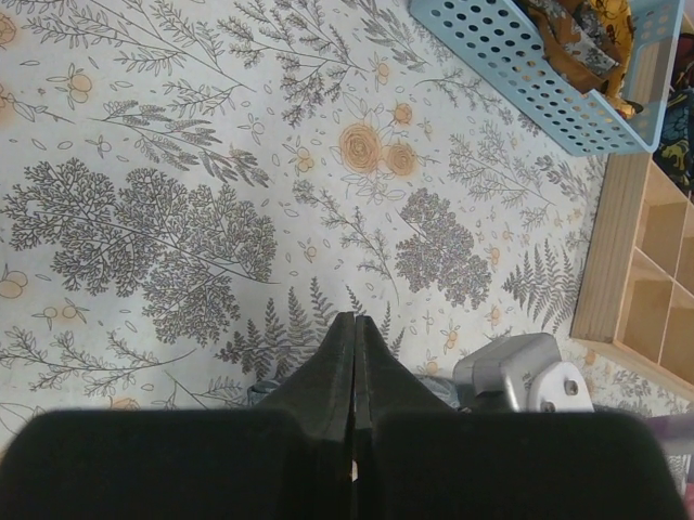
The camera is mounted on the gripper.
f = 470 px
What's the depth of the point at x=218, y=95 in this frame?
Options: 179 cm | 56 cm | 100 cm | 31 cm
31 cm

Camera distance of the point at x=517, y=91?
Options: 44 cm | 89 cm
44 cm

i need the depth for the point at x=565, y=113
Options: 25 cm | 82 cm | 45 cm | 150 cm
45 cm

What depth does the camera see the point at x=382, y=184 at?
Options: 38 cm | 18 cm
38 cm

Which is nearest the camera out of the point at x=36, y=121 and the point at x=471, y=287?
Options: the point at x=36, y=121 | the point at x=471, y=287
the point at x=36, y=121

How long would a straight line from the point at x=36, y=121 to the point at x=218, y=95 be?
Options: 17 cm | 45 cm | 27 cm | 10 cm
10 cm

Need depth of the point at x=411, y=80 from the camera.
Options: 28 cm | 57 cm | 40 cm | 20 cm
40 cm

